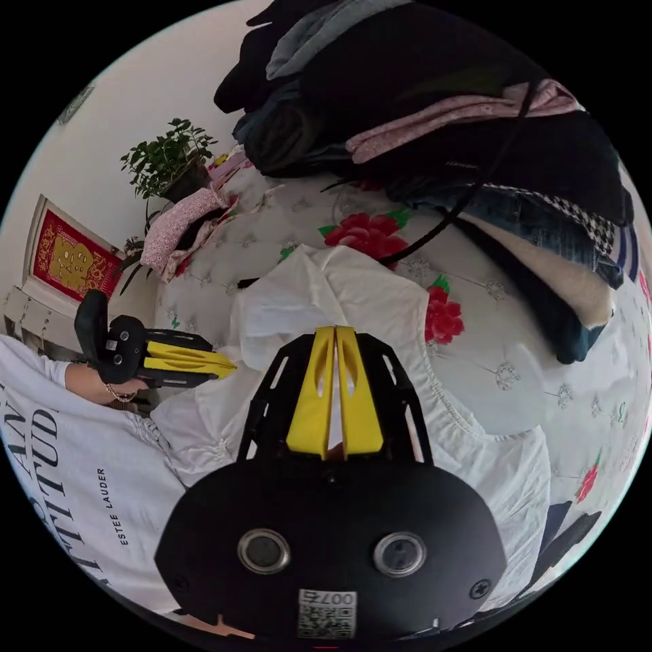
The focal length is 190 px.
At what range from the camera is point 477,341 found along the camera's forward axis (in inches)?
8.97

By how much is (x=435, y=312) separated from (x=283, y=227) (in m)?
0.39

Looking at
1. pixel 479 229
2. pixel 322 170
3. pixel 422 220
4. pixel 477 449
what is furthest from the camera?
pixel 322 170

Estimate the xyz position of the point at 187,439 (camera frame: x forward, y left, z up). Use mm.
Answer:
(293, 283, -219)

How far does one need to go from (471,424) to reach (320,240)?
16.61 inches

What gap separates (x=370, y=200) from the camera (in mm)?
369

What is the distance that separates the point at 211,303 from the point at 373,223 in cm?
42.0

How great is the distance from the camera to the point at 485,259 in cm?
25.3

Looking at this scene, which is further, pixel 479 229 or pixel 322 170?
pixel 322 170

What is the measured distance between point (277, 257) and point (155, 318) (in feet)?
1.75

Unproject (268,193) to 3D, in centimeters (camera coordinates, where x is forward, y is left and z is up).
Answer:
(50.9, 18.5, 44.8)

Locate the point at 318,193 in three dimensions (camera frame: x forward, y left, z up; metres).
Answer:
(0.431, 0.020, 0.367)

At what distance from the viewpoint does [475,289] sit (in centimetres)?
24.8

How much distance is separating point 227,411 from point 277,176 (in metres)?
0.73

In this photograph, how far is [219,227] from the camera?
537mm

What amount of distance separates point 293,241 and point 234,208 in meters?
0.37

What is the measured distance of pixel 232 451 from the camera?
0.27 m

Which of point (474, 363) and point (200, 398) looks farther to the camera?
point (200, 398)

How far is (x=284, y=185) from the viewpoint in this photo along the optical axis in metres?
0.50

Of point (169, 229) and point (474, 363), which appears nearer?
point (474, 363)

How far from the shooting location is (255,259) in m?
0.42

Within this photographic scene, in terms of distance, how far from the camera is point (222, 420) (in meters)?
0.29

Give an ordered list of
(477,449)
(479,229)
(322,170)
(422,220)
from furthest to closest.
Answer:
(322,170) > (422,220) > (479,229) > (477,449)
